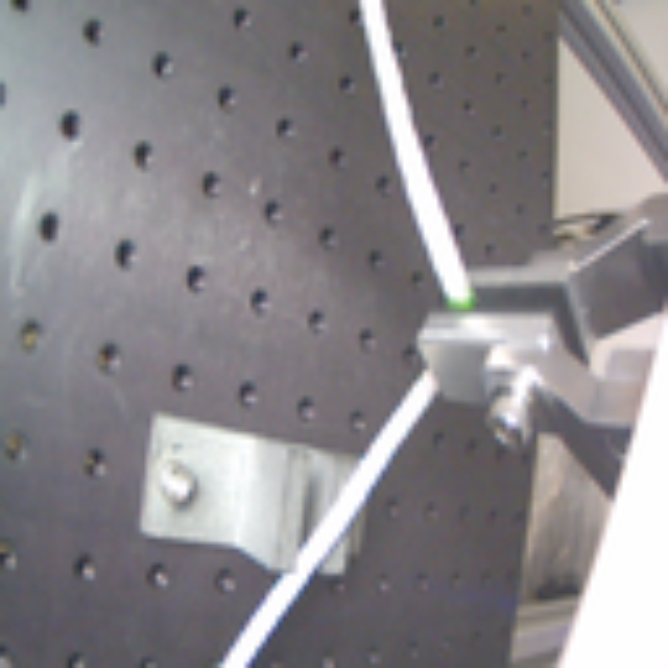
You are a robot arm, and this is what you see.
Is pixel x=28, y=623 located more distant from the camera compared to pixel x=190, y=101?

no

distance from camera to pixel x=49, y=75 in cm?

15.3 cm

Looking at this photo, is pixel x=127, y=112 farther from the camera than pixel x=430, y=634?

no

